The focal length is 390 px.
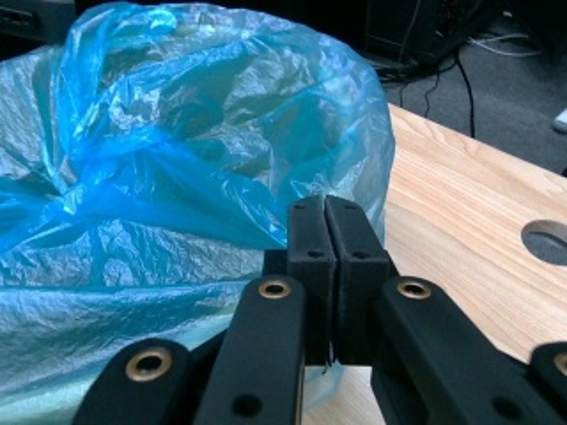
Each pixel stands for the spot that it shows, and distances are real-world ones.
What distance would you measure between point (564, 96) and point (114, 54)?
1698 millimetres

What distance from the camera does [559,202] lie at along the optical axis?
36.0cm

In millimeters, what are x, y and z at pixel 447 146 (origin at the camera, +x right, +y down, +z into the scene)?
(182, -74, 428)

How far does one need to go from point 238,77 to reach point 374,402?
0.23 m

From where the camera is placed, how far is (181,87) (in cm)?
19.6

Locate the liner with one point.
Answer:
(147, 177)

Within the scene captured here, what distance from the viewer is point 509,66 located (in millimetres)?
1586

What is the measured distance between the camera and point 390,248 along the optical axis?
1.134ft

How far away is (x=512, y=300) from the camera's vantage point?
30.3 centimetres

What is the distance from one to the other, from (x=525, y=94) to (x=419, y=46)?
44.0cm

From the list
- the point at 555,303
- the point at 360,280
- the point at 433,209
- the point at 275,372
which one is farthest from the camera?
the point at 433,209

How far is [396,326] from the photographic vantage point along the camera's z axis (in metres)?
0.07

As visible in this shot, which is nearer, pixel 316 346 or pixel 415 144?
pixel 316 346

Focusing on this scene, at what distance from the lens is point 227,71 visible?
0.20 m

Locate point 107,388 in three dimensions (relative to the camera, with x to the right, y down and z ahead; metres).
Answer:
(-0.024, 0.024, 0.053)

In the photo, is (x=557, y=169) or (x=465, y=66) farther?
(x=465, y=66)

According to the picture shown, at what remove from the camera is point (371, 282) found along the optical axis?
79 millimetres

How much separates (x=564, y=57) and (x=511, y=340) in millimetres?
1801
